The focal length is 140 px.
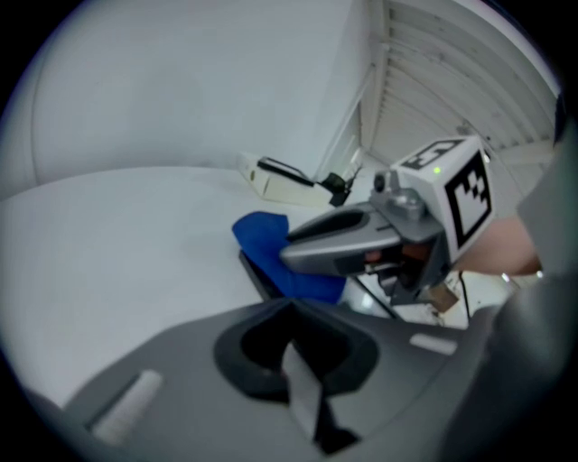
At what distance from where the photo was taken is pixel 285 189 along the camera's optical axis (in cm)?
32.2

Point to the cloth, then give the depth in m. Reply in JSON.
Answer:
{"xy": [272, 239], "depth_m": 0.137}

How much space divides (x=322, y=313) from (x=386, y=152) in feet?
16.01

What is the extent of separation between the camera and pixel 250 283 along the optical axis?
12.9 centimetres

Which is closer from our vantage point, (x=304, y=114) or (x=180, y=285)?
(x=180, y=285)

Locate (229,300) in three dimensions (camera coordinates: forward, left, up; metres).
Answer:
(0.107, 0.053, -0.062)

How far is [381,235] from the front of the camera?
8.9cm

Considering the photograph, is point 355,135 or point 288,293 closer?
point 288,293

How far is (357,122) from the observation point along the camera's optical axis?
2.09 m

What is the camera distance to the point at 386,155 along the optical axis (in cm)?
339.3

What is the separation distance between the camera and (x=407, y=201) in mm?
87

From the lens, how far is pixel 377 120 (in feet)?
7.20

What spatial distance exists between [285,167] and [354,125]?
8.813 feet

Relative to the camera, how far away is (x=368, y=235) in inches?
3.76

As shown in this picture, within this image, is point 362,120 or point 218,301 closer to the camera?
point 218,301

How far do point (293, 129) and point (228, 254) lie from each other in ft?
2.94

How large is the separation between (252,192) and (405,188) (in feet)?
1.00

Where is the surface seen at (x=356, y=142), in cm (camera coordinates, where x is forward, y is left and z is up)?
(277.0, -161.1, 214.8)
